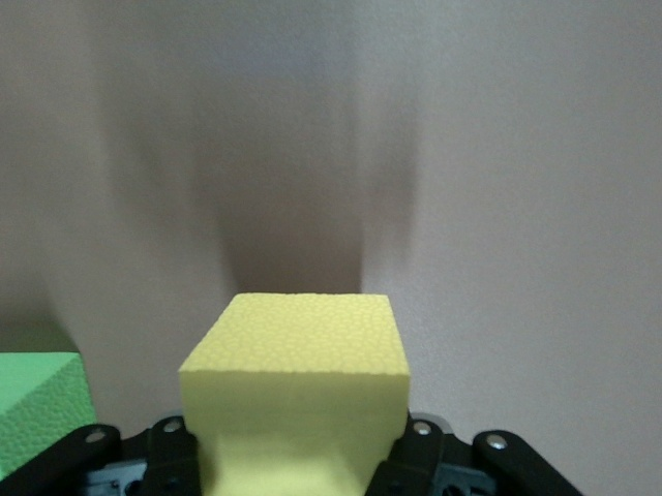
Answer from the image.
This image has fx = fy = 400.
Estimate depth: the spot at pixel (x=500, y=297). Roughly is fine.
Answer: 8 in
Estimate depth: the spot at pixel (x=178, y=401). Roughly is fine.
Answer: 9 in
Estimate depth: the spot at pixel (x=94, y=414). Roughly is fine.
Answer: 9 in
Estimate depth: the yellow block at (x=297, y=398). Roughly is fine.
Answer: 4 in
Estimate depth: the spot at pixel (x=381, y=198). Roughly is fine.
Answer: 8 in
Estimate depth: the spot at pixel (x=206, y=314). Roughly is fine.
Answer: 8 in
